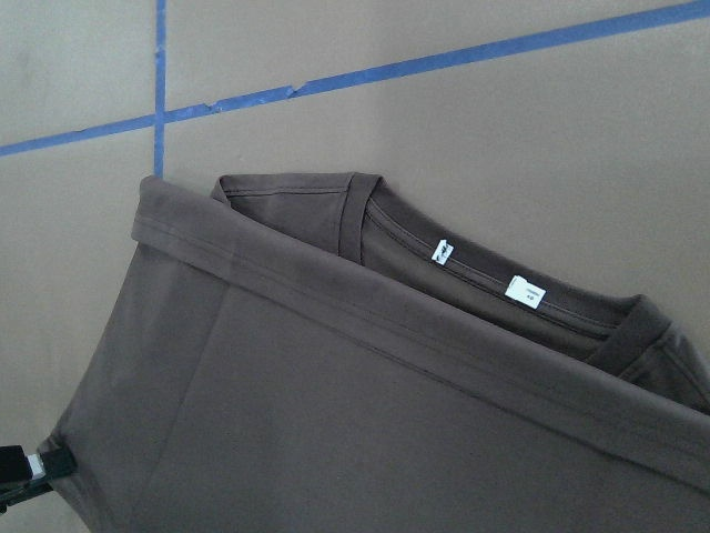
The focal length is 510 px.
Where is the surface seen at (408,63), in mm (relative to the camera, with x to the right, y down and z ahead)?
(34, -132, 336)

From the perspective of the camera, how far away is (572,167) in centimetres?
29.2

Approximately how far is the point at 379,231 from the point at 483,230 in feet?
0.217

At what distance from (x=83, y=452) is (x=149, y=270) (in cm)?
16.0

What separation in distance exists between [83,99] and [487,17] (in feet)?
1.161

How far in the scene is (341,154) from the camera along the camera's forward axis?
1.147 ft

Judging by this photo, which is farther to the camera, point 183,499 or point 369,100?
point 183,499

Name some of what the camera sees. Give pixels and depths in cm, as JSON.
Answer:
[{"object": "collar", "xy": [489, 277], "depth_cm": 30.5}]

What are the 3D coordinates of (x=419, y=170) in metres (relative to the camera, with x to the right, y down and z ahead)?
(0.041, -0.060, 0.328)

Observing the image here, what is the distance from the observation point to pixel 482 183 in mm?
312

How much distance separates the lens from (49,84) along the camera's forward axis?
18.83 inches

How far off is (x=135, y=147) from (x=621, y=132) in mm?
361

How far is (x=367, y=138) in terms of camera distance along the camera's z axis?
34.3cm

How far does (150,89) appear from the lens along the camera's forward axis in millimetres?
426

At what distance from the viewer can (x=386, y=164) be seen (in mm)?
337

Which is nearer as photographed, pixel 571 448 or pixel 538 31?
pixel 571 448

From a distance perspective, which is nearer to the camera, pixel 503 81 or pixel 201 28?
pixel 503 81

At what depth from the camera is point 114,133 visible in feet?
1.439
